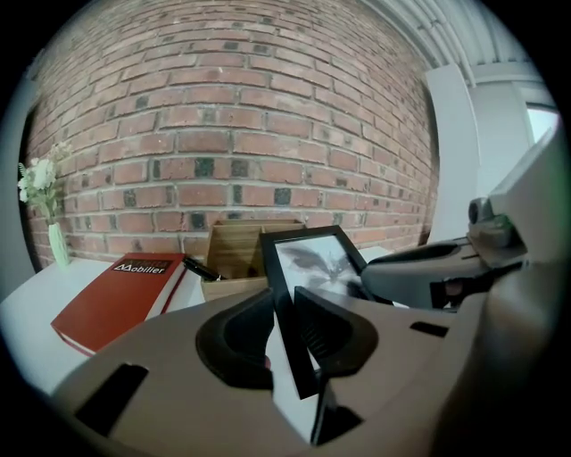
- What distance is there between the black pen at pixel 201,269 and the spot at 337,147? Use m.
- 0.405 m
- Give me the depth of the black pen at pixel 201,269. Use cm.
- 14.2 cm
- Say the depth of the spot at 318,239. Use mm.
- 146 mm
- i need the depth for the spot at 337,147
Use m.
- 0.323 m
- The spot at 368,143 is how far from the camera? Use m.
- 0.350 m
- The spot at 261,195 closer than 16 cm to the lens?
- no
